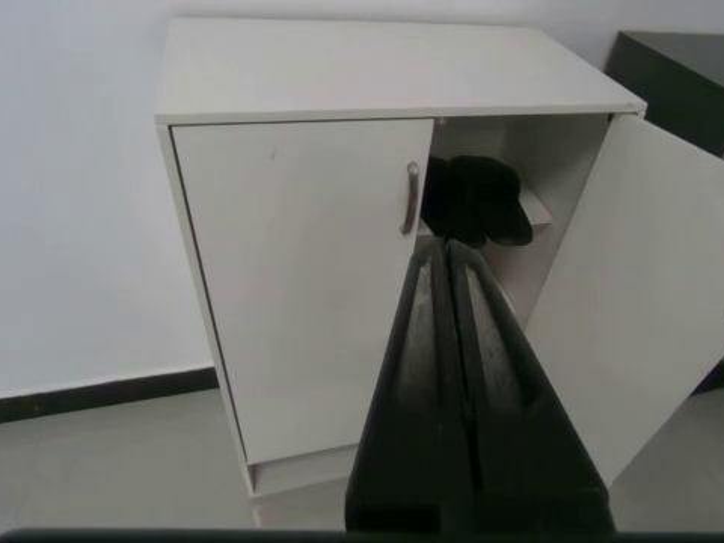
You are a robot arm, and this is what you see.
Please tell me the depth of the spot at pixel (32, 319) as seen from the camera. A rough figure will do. 0.63 m
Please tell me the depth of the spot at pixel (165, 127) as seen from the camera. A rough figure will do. 0.30 m
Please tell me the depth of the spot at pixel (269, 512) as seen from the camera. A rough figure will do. 0.66 m
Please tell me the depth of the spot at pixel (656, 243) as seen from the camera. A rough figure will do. 0.41 m
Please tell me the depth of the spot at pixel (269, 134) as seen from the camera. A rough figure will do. 0.31 m
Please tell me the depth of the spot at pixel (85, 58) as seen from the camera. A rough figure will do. 0.46 m
